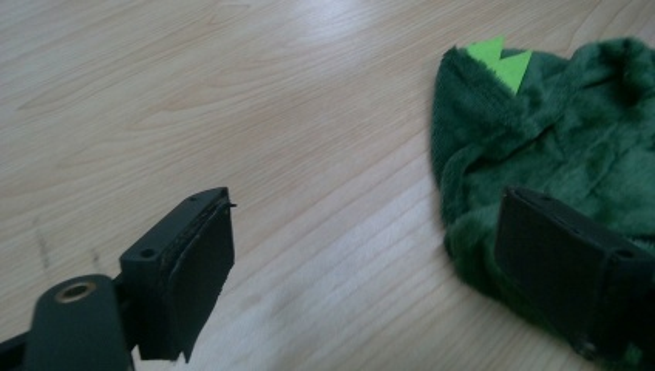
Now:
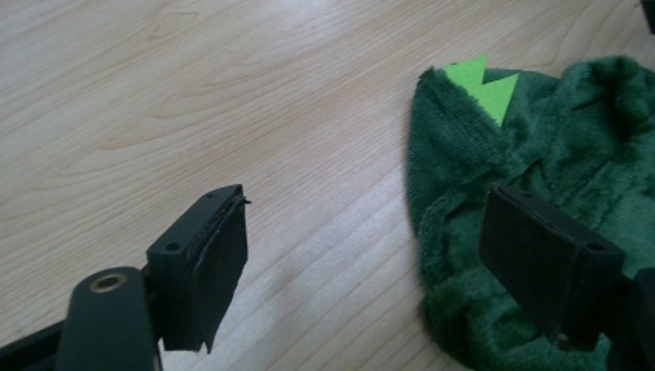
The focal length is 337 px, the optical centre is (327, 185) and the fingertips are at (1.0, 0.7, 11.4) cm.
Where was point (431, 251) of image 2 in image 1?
[452, 194]
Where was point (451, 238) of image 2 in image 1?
[471, 188]
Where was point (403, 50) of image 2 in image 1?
[429, 36]
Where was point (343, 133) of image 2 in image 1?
[375, 102]
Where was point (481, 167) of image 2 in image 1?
[498, 130]
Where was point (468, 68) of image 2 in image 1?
[488, 47]
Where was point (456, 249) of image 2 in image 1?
[475, 196]
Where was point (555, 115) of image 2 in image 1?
[566, 85]
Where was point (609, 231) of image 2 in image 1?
[615, 178]
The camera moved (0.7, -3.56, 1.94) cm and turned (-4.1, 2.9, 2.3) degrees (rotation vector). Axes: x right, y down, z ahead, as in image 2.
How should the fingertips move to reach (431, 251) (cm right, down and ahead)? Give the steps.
Match in image 1: (452, 194)
Lens distortion: small
With the camera's turn undone = (452, 194) rotated by (4.1, -2.9, -2.3) degrees = (433, 165)
Disparity in y = 165 - 251 = -86 px
Pixels from centre = 165 - 185 = -20 px
Depth = (focal length * move down - pixels from centre * move ahead) / disparity = (337 * (-3.56) - (-20) * 1.94) / (-86) = (-1199.72 - (-38.8)) / (-86) = -1160.92 / (-86) = 13.5 cm
Right of the camera = (x - centre x) * depth / focal length = (431 - 327) * 13.5 / 337 = 4.2 cm
Down from the camera = (y - centre y) * depth / focal length = (251 - 185) * 13.5 / 337 = 2.6 cm
Offset = (right, down, depth) - fingertips = (4.2, 2.6, 13.5) - (1.0, 0.7, 11.4) = (3.2, 1.9, 2.1) cm
Would the fingertips close on that exact spot? no
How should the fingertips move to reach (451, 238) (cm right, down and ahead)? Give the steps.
Match in image 1: (471, 188)
Lens distortion: small
With the camera's turn undone = (471, 188) rotated by (4.1, -2.9, -2.3) degrees = (451, 159)
Disparity in y = 159 - 238 = -79 px
Pixels from centre = 159 - 185 = -26 px
Depth = (focal length * move down - pixels from centre * move ahead) / disparity = (337 * (-3.56) - (-26) * 1.94) / (-79) = (-1199.72 - (-50.44)) / (-79) = -1149.28 / (-79) = 14.5 cm
Right of the camera = (x - centre x) * depth / focal length = (451 - 327) * 14.5 / 337 = 5.3 cm
Down from the camera = (y - centre y) * depth / focal length = (238 - 185) * 14.5 / 337 = 2.3 cm
Offset = (right, down, depth) - fingertips = (5.3, 2.3, 14.5) - (1.0, 0.7, 11.4) = (4.3, 1.6, 3.1) cm
Would the fingertips close on that exact spot? no
